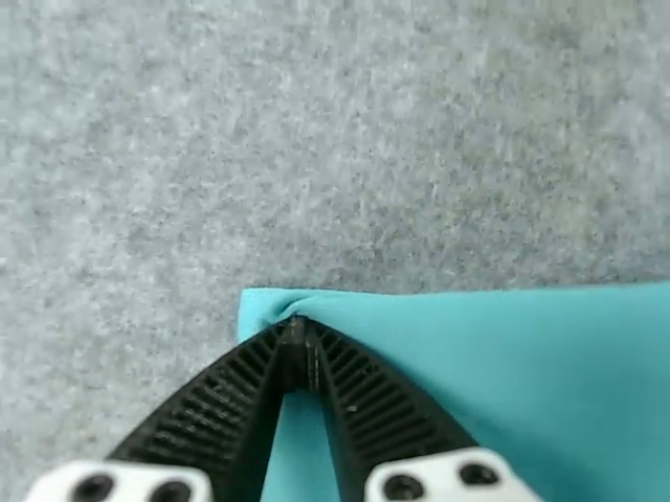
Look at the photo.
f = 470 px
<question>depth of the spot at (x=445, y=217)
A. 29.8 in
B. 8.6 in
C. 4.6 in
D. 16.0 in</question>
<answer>C</answer>
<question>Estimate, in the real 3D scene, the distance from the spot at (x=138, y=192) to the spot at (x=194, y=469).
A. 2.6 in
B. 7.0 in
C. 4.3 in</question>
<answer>A</answer>
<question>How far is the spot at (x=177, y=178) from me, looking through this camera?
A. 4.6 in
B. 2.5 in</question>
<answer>A</answer>
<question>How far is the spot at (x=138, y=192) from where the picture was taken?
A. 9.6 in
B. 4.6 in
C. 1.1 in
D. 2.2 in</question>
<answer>B</answer>
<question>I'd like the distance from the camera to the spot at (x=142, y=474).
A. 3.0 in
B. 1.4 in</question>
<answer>A</answer>
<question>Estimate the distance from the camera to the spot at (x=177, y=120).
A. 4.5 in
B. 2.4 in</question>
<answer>A</answer>
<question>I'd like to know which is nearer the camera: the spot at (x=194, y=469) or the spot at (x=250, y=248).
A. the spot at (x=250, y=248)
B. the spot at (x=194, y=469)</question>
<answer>B</answer>
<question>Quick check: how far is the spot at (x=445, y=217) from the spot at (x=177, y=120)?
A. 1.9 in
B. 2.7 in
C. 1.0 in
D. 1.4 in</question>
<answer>B</answer>
